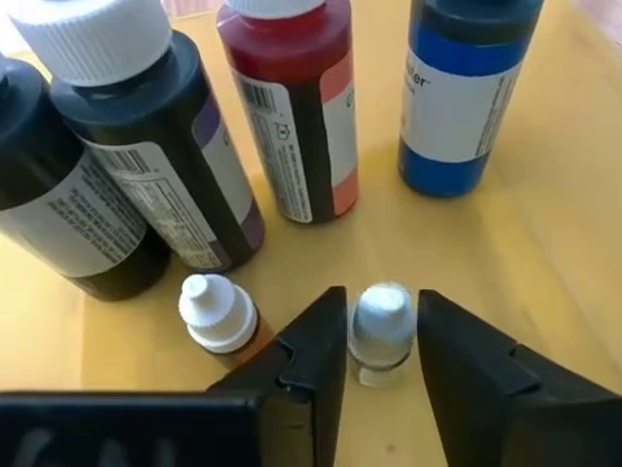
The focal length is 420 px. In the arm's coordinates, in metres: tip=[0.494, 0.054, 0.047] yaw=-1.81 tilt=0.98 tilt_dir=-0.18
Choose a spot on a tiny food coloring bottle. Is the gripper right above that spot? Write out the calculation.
Tiny food coloring bottle: pixel (382, 331)
Spot straight below the gripper: (390, 311)
Error right in the image ≈ -0.002 m
Error up in the image ≈ -0.009 m
Image right, in the arm's axes = (cos(yaw), sin(yaw)) = (cos(-1.81), sin(-1.81)) = (-0.237, -0.972)
Image up, in the arm's axes = (-sin(yaw), cos(yaw)) = (0.972, -0.237)
Move = error right × image right + error up × image up = -0.002 × (-0.237, -0.972) + (-0.009) × (0.972, -0.237) = (-0.008, 0.004) m
Goal = tip + move = (0.494, 0.054) + (-0.008, 0.004) = (0.486, 0.058) m
Distance to move = √((-0.008)² + 0.004²) = 0.009 m
Lined up (within 0.02 m)? 0.009 < 0.02, so yes
